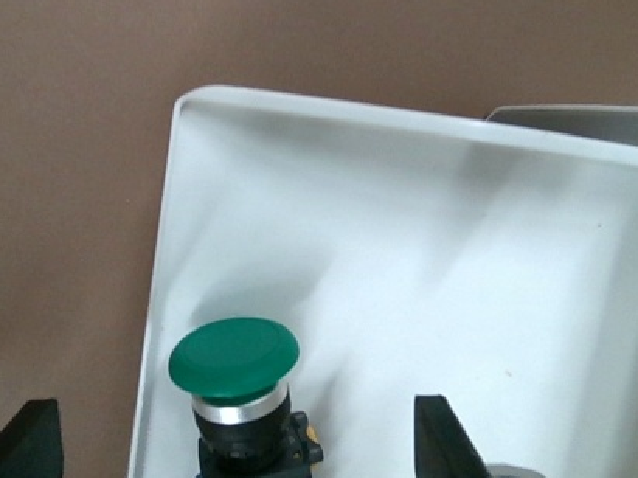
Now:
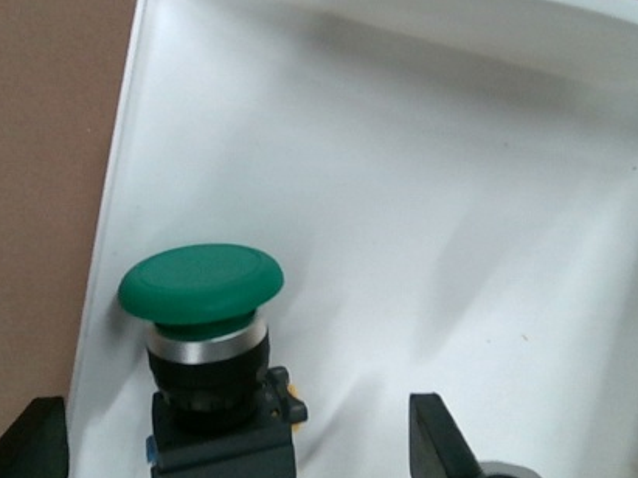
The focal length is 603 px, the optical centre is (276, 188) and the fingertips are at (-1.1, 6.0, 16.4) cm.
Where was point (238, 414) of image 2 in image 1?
[268, 458]
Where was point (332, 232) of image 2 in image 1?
[341, 295]
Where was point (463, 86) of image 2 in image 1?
[446, 169]
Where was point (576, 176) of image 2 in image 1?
[546, 235]
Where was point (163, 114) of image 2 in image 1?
[196, 216]
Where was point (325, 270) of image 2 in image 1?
[335, 328]
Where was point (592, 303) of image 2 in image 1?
[568, 341]
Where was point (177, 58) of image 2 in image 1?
[204, 170]
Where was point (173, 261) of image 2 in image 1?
[210, 339]
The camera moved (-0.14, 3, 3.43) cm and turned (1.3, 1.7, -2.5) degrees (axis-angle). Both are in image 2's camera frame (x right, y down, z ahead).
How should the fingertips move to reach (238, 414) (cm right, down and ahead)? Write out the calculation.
In image 1: (268, 458)
Lens distortion: small
Without the rotation = (268, 458) rotated by (-1.3, -1.7, 2.5) degrees = (238, 474)
Shift in y = 474 - 414 = 60 px
Pixels from centre = 474 - 188 = 286 px
Depth = (focal length · move down - pixels from centre · move ahead) / shift = (603 · 3 - 286 · 3.43) / 60 = (1809 - 980.98) / 60 = 828.02 / 60 = 13.8 cm
Right of the camera = (x - centre x) · depth / focal length = (238 - 276) · 13.8 / 603 = -0.9 cm
Down from the camera = (y - centre y) · depth / focal length = (414 - 188) · 13.8 / 603 = 5.2 cm
Offset = (right, down, depth) - fingertips = (-0.9, 5.2, 13.8) - (-1.1, 6.0, 16.4) = (0.2, -0.8, -2.6) cm
Would the fingertips close on that exact spot? maybe
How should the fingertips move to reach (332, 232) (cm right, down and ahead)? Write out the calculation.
In image 1: (341, 295)
Lens distortion: small
Without the rotation = (341, 295) rotated by (-1.3, -1.7, 2.5) degrees = (318, 311)
Shift in y = 311 - 232 = 79 px
Pixels from centre = 311 - 188 = 123 px
Depth = (focal length · move down - pixels from centre · move ahead) / shift = (603 · 3 - 123 · 3.43) / 79 = (1809 - 421.89) / 79 = 1387.11 / 79 = 17.6 cm
Right of the camera = (x - centre x) · depth / focal length = (332 - 276) · 17.6 / 603 = 1.6 cm
Down from the camera = (y - centre y) · depth / focal length = (232 - 188) · 17.6 / 603 = 1.3 cm
Offset = (right, down, depth) - fingertips = (1.6, 1.3, 17.6) - (-1.1, 6.0, 16.4) = (2.7, -4.7, 1.2) cm
Would the fingertips close on that exact spot? no
